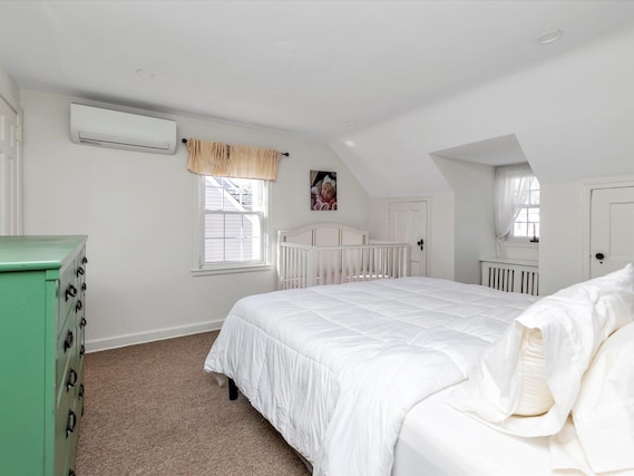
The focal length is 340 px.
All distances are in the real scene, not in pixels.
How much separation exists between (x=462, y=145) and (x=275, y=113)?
1.92m

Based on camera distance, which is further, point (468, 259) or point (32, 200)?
point (468, 259)

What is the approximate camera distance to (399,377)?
1.12 m

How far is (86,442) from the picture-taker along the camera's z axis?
6.06ft

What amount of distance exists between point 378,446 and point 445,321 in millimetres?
843

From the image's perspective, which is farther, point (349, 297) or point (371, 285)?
point (371, 285)

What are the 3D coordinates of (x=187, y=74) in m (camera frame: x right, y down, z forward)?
(-0.98, -1.24, 2.58)

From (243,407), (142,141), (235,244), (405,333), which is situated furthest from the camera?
(235,244)

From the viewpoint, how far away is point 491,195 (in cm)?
450

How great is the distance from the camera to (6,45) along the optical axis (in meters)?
2.19

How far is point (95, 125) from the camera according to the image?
117 inches

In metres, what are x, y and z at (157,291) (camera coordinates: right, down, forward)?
(-1.64, 0.55, 3.50)

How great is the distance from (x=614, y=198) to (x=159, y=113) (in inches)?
168

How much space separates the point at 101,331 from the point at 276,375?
8.05ft

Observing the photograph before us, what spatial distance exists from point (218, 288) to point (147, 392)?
60.9 inches

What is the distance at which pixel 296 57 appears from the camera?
230 cm

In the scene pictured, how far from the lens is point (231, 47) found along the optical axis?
7.16 feet

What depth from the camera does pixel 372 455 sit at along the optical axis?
40.4 inches

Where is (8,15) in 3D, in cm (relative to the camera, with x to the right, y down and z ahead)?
(-171, -123, 187)

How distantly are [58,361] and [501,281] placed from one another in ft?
14.7

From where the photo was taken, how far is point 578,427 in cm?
77

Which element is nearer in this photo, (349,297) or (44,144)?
(349,297)

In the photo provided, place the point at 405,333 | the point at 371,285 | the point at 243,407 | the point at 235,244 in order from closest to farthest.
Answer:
the point at 405,333
the point at 243,407
the point at 371,285
the point at 235,244
